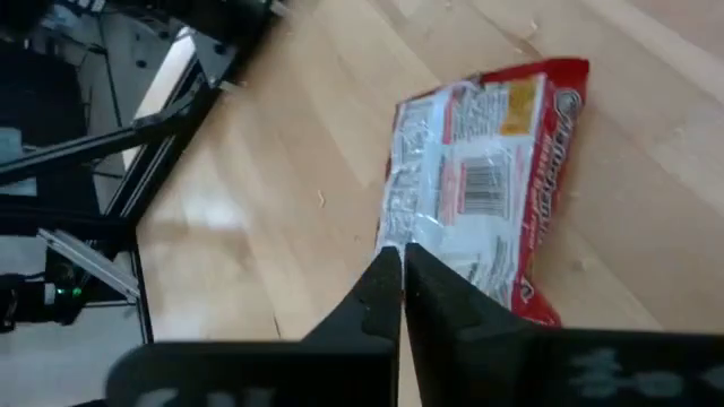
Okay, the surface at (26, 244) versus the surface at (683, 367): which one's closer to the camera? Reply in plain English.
Going with the surface at (683, 367).
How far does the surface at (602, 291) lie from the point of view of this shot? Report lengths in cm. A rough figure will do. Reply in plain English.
I'd say 18 cm.
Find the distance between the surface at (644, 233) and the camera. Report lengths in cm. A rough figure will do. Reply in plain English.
17 cm from the camera.
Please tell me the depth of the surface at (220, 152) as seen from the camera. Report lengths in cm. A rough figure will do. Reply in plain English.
I'd estimate 42 cm.
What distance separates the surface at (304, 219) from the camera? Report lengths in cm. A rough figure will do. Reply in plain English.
It's about 32 cm away.
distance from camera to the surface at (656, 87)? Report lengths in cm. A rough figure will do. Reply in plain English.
It's about 17 cm away.
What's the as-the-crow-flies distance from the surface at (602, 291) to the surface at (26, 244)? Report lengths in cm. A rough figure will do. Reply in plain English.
62 cm
